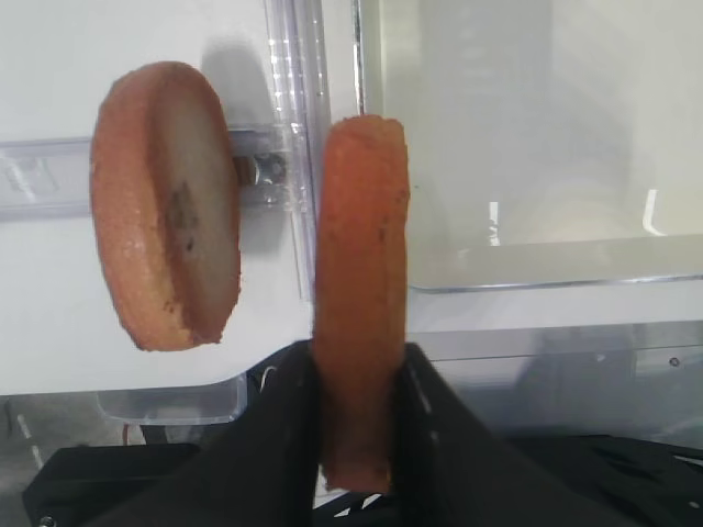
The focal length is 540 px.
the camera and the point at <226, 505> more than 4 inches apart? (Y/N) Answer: N
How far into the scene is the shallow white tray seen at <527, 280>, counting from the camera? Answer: about 9.1 inches
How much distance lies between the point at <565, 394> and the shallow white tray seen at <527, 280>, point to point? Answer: about 13.2 inches
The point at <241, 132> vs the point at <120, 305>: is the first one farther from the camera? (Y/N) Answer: Y
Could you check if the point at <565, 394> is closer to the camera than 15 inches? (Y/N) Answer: N
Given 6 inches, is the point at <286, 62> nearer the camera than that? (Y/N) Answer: N
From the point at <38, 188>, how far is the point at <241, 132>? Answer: about 3.7 inches
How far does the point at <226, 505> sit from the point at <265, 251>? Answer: about 7.6 inches
